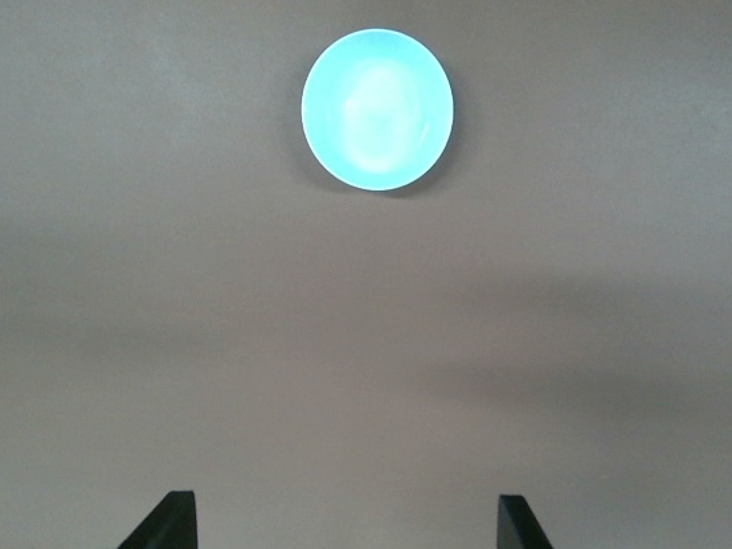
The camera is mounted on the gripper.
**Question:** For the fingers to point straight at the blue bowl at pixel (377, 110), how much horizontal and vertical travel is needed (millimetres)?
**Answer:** right: 7, up: 206

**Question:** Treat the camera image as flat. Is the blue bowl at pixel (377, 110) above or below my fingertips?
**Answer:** above

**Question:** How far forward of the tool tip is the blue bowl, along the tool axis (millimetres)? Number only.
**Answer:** 301

